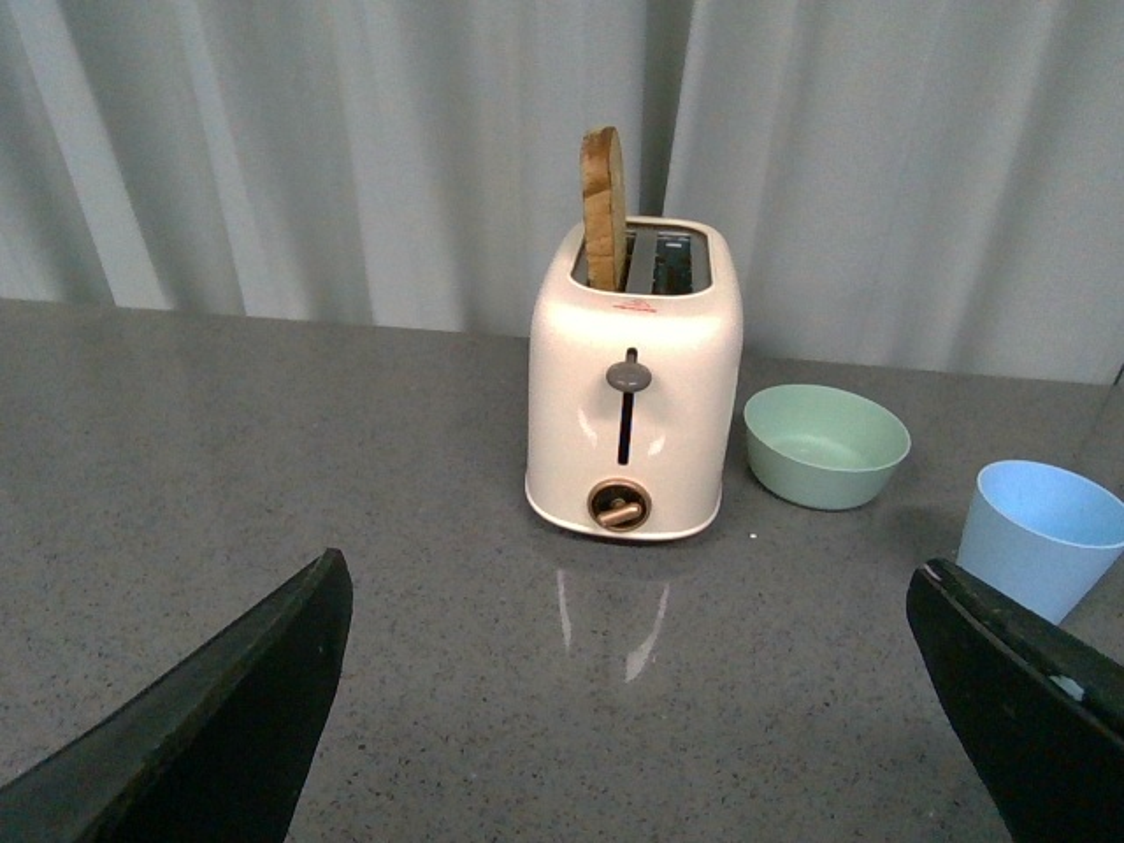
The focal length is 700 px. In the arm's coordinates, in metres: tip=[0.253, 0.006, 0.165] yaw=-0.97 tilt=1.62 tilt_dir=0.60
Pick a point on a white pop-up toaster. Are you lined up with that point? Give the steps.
White pop-up toaster: pixel (634, 367)
Going straight down, the gripper lands: below the image
Error right in the image ≈ 0.033 m
Error up in the image ≈ 0.264 m
Image right, in the arm's axes = (cos(yaw), sin(yaw)) = (cos(-0.97), sin(-0.97)) = (0.565, -0.825)
Image up, in the arm's axes = (-sin(yaw), cos(yaw)) = (0.825, 0.565)
Move = error right × image right + error up × image up = 0.033 × (0.565, -0.825) + 0.264 × (0.825, 0.565) = (0.236, 0.122) m
New position = tip + move = (0.253, 0.006) + (0.236, 0.122) = (0.489, 0.128) m
Distance to move = √(0.236² + 0.122²) = 0.266 m
Lined up (within 0.02 m)? 0.266 ≥ 0.02, so no
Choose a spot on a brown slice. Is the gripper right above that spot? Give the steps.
Brown slice: pixel (603, 162)
Going straight down, the gripper lands: below the image
Error right in the image ≈ 0.017 m
Error up in the image ≈ 0.361 m
Image right, in the arm's axes = (cos(yaw), sin(yaw)) = (cos(-0.97), sin(-0.97)) = (0.565, -0.825)
Image up, in the arm's axes = (-sin(yaw), cos(yaw)) = (0.825, 0.565)
Move = error right × image right + error up × image up = 0.017 × (0.565, -0.825) + 0.361 × (0.825, 0.565) = (0.307, 0.190) m
New position = tip + move = (0.253, 0.006) + (0.307, 0.190) = (0.560, 0.196) m
Distance to move = √(0.307² + 0.190²) = 0.361 m
Lined up (within 0.02 m)? 0.361 ≥ 0.02, so no
